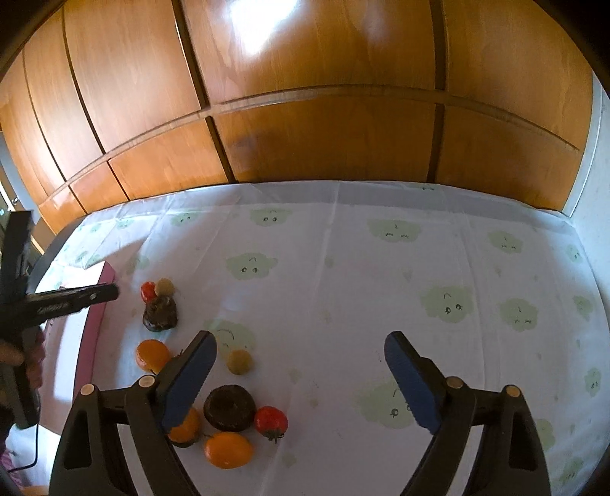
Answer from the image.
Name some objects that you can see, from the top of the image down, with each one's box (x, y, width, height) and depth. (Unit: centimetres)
1. red tomato: [140, 281, 17, 22]; 25.7 cm
2. dark brown round fruit: [143, 296, 35, 36]; 22.8 cm
3. orange fruit: [135, 339, 37, 35]; 18.7 cm
4. dark brown round fruit: [204, 385, 52, 47]; 15.9 cm
5. red tomato: [254, 406, 35, 37]; 15.0 cm
6. orange fruit: [168, 407, 33, 41]; 14.1 cm
7. orange fruit: [204, 432, 50, 37]; 13.0 cm

